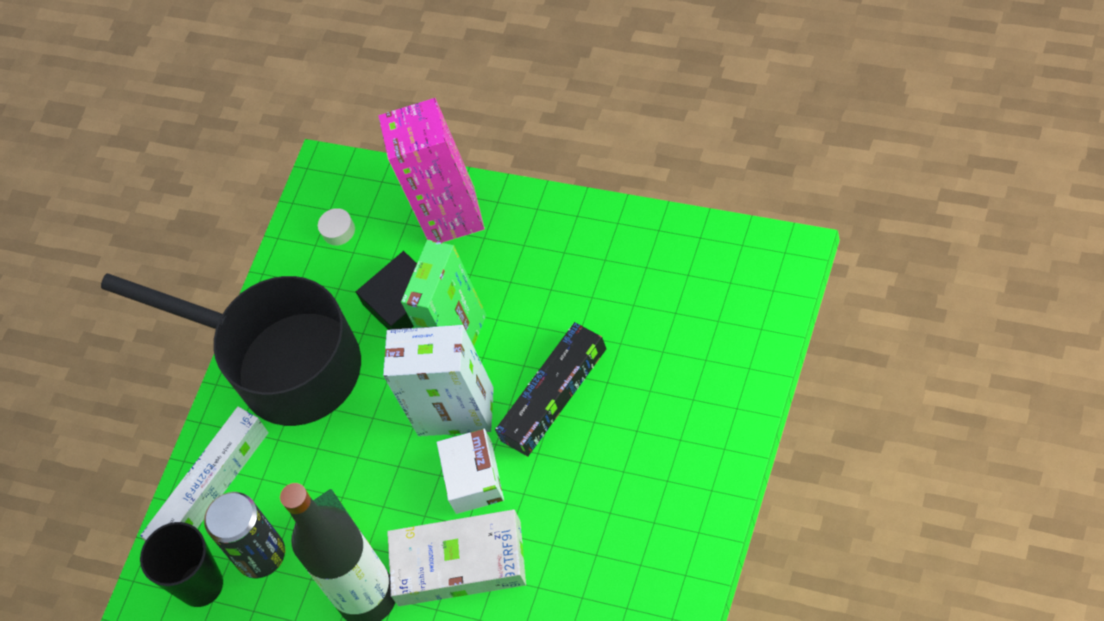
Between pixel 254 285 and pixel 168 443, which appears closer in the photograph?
pixel 254 285

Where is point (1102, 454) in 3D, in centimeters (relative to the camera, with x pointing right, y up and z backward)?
(88.7, -23.1, -357.8)

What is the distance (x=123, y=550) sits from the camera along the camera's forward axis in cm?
385.3

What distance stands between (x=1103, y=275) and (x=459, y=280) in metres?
1.433

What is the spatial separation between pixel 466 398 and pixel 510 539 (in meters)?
0.179

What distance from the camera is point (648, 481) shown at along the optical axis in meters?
2.700

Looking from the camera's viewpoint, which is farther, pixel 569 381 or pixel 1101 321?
pixel 1101 321

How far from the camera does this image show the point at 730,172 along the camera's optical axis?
156.65 inches

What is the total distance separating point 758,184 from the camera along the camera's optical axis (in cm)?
395.6

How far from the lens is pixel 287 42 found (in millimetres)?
4329

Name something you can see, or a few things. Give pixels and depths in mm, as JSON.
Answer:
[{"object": "bottle", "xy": [338, 557], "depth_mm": 2520}]

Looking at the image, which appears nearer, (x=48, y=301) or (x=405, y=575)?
(x=405, y=575)

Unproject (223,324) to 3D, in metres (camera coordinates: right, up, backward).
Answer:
(-0.418, -0.018, -2.829)

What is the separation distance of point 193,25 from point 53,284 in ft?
2.001

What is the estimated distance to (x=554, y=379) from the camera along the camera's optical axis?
9.034ft

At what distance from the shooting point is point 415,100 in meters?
4.199

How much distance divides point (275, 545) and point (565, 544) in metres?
0.356

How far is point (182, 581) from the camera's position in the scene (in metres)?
2.646
